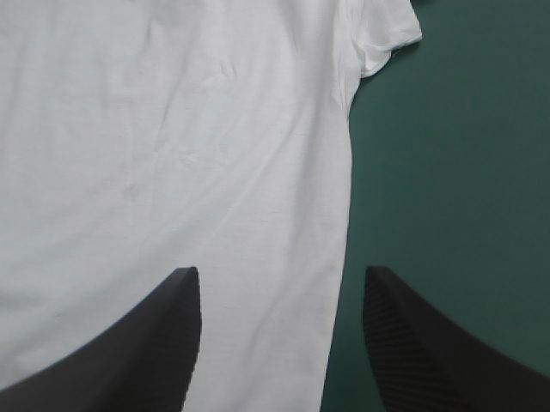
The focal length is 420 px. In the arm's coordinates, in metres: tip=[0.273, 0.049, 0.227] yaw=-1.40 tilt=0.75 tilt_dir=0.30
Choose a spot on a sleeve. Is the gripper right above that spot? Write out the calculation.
Sleeve: pixel (387, 35)
Where the gripper would land: (301, 326)
Gap right in the picture ≈ 0.066 m
Gap up in the picture ≈ 0.212 m
Picture right, in the arm's axes = (cos(yaw), sin(yaw)) = (cos(-1.40), sin(-1.40)) = (0.170, -0.985)
Picture up, in the arm's axes = (-sin(yaw), cos(yaw)) = (0.985, 0.170)
Move = gap right × picture right + gap up × picture up = 0.066 × (0.170, -0.985) + 0.212 × (0.985, 0.170) = (0.220, -0.029) m
Target = tip + move = (0.273, 0.049) + (0.220, -0.029) = (0.493, 0.020) m
Length of the move = √(0.220² + (-0.029)²) = 0.222 m
Lined up (within 0.02 m)? 0.222 ≥ 0.02, so no
